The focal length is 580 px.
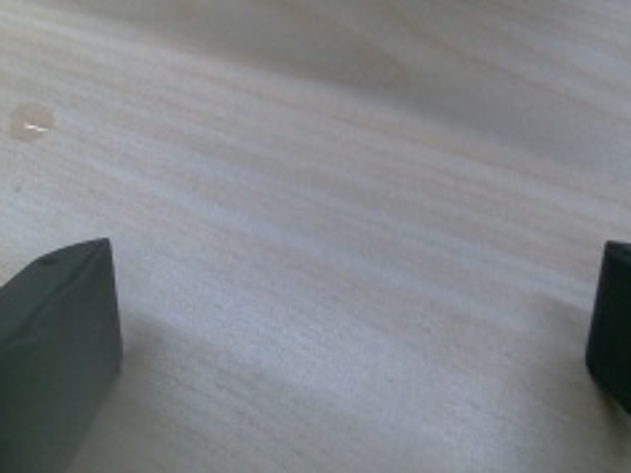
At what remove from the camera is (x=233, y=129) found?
0.423ft

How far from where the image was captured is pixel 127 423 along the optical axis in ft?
0.325

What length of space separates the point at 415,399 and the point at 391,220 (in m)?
0.036

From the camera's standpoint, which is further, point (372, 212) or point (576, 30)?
point (576, 30)

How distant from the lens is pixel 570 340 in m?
0.108

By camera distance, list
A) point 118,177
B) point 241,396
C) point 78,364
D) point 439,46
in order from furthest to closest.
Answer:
1. point 439,46
2. point 118,177
3. point 241,396
4. point 78,364

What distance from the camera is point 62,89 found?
0.437 ft

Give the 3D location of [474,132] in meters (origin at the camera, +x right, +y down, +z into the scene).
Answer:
(0.035, -0.023, 0.130)

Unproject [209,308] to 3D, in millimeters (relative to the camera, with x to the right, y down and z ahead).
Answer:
(-20, 14, 109)

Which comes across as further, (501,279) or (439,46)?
(439,46)

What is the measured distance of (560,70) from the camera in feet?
0.459

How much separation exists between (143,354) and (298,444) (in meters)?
0.032

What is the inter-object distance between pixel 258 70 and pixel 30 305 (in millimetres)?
85

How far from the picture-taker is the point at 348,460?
0.319 feet

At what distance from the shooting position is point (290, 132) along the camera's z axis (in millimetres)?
129

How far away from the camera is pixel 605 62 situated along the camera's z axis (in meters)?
0.142

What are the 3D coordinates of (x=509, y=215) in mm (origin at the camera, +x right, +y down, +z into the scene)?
(40, -4, 121)

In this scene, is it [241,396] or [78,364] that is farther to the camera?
[241,396]

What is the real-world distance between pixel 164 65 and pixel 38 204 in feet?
0.145

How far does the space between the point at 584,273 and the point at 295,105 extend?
0.232ft

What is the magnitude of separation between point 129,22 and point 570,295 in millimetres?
119

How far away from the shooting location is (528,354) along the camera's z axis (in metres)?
0.107

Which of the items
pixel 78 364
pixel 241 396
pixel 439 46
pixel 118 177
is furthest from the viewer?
pixel 439 46
